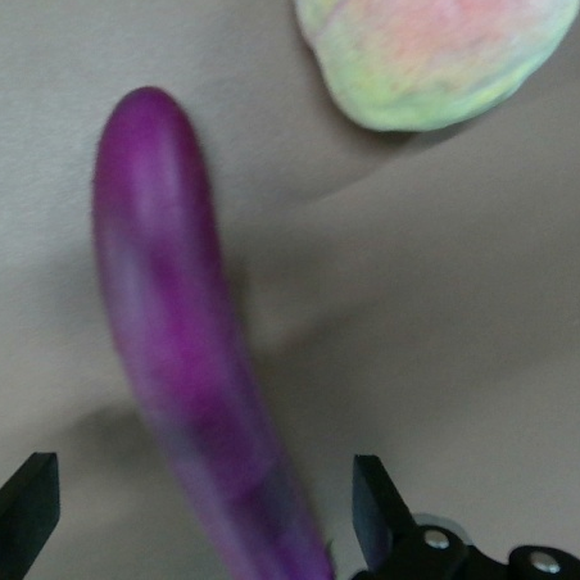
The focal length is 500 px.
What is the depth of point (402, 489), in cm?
20.7
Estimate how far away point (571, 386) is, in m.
0.21
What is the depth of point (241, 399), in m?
0.16
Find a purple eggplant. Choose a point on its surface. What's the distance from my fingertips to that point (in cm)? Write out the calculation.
Where the fingertips would meet: pixel (207, 465), depth ≈ 16.4 cm
Purple eggplant: pixel (176, 332), depth ≈ 14.8 cm
Ahead = object depth − fingertip depth = 14.8 − 16.4 = -1.6 cm
Right of the fingertips ≈ -0.8 cm
Down from the fingertips ≈ -4.6 cm
Distance = √(ahead² + right² + down²) = √((-1.6)² + (-0.8)² + (-4.6)²) = 4.9 cm
